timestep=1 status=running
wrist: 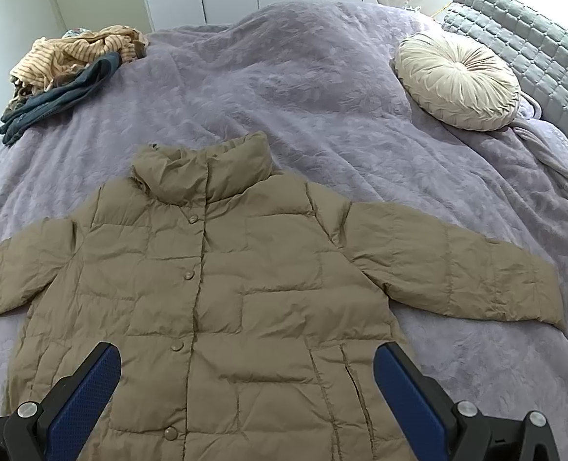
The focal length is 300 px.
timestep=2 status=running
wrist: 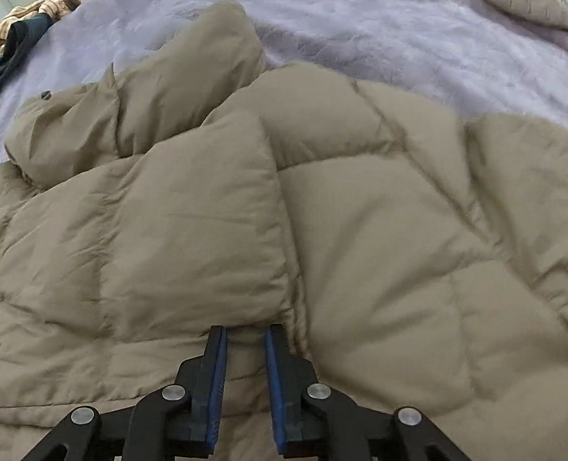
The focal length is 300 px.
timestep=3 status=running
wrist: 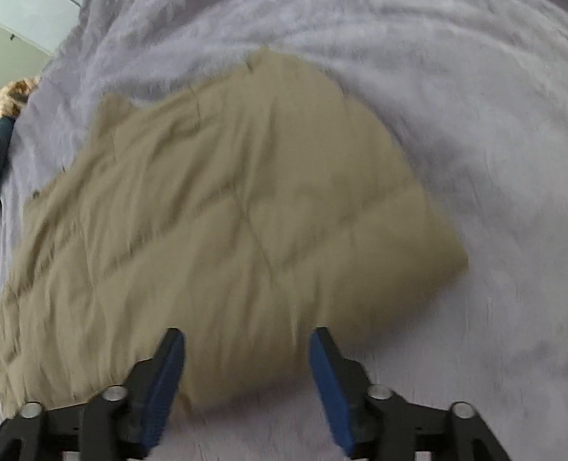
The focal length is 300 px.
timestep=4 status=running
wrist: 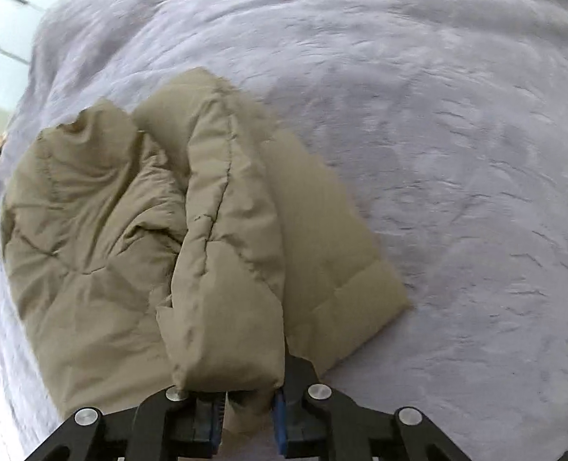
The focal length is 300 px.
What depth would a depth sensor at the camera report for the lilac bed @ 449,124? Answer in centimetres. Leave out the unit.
19.2
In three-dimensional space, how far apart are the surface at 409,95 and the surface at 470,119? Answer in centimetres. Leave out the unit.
5.2
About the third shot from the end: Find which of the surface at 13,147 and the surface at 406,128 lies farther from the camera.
surface at 13,147
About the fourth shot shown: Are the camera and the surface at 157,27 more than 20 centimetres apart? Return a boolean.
True
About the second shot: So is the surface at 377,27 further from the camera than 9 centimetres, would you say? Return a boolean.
True
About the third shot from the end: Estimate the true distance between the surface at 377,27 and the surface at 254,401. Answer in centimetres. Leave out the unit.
29.5
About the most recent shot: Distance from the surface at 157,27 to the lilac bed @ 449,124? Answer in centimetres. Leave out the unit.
49.8
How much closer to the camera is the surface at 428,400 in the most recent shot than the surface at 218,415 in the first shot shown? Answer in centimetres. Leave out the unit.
9.3
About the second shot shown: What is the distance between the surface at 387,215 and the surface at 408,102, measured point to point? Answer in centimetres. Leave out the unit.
7.2
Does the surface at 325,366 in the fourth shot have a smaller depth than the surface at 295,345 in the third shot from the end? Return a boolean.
False
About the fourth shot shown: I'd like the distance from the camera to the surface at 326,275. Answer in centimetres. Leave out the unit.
16.9
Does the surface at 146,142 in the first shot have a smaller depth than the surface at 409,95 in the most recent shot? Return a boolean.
False
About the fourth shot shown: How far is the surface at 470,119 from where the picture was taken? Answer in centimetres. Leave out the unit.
18.5
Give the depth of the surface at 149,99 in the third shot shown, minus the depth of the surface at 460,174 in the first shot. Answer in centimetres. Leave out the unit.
-21.9
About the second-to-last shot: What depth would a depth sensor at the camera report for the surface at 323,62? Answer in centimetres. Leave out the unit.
20.9
